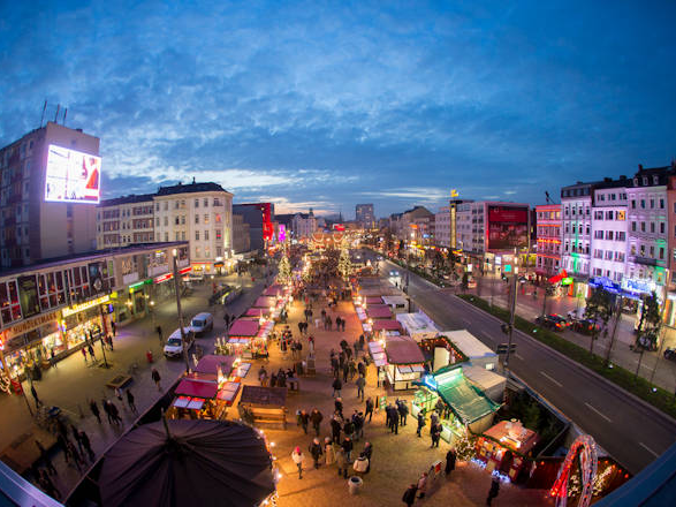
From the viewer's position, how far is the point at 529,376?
18.0m

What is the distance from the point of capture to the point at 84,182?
26.7 m

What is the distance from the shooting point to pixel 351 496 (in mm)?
9929

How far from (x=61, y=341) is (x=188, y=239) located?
2986cm

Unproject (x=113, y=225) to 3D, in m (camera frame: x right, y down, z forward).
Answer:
(-41.22, -5.10, 53.77)

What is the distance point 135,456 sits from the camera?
22.3 feet

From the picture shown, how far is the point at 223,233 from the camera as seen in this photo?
161 feet

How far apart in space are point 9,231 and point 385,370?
37011mm

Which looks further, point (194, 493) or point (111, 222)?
point (111, 222)

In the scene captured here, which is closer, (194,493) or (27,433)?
(194,493)

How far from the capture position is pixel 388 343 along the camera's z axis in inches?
687

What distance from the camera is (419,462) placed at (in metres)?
11.4

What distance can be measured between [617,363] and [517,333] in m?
6.14

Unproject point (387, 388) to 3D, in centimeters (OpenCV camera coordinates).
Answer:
(275, 756, 1641)

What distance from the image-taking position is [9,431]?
13.0 metres

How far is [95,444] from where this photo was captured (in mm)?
12398

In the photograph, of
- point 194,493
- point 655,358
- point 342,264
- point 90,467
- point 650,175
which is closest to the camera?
point 194,493

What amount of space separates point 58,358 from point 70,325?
7.59 feet

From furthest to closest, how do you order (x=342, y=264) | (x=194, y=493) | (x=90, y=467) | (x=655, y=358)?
(x=342, y=264) > (x=655, y=358) > (x=90, y=467) > (x=194, y=493)

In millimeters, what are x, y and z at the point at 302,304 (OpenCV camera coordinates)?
(-4192, 6034, 34371)

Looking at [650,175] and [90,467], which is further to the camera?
[650,175]

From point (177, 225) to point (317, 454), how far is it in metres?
46.9

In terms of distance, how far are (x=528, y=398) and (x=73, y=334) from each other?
29.3 metres
